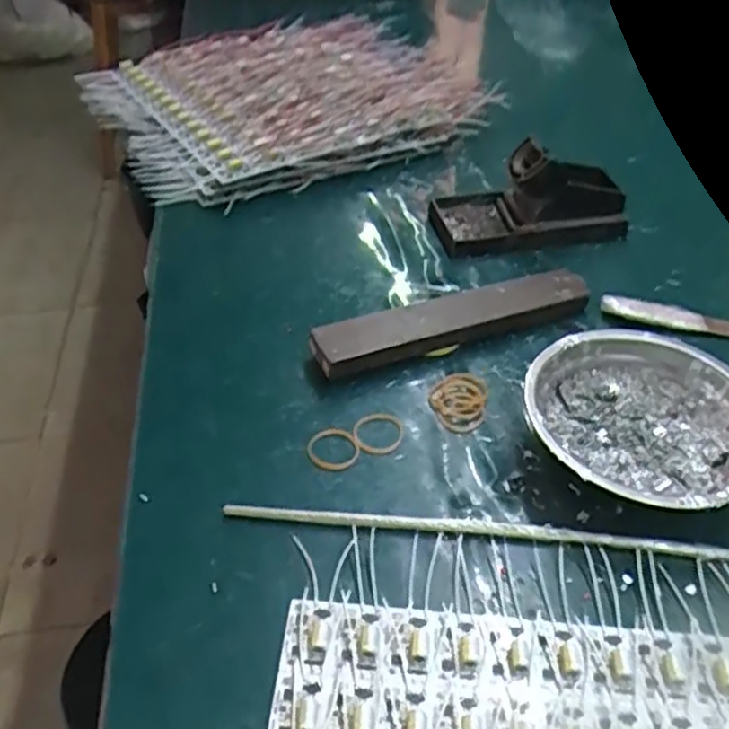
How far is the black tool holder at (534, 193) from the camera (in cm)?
56.8
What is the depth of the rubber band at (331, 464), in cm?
40.7
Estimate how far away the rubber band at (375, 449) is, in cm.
41.8
